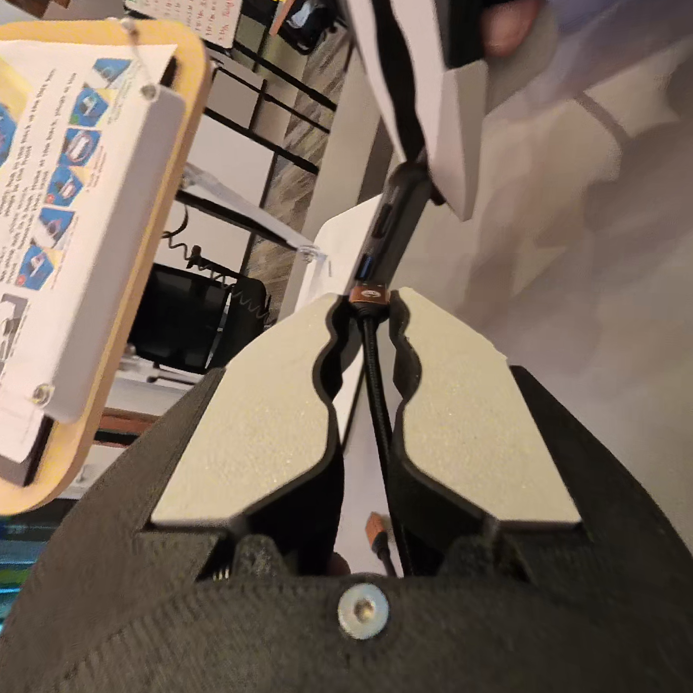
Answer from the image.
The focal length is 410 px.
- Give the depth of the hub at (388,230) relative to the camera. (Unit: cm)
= 16.4
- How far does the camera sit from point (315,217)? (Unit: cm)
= 47.5
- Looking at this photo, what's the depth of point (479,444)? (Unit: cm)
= 7.4
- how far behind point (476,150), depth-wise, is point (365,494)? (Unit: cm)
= 10.9
